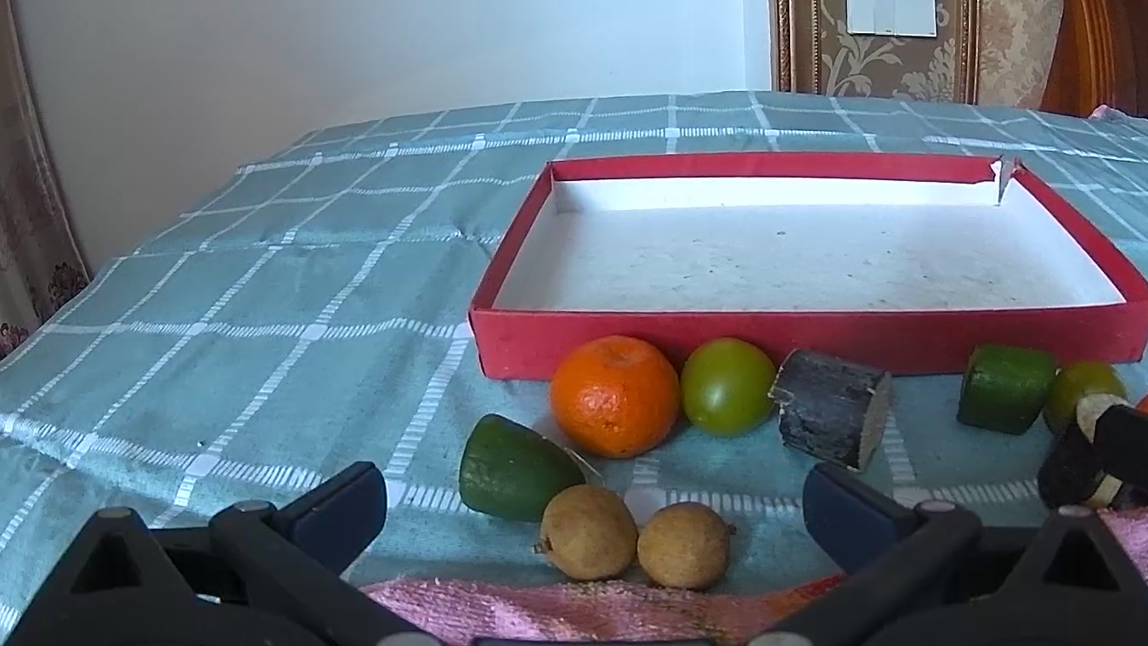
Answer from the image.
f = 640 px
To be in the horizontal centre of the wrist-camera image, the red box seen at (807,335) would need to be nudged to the left.
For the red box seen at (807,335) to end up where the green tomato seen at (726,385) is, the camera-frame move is 3.5 cm to the left, 1.6 cm down and 1.9 cm back.
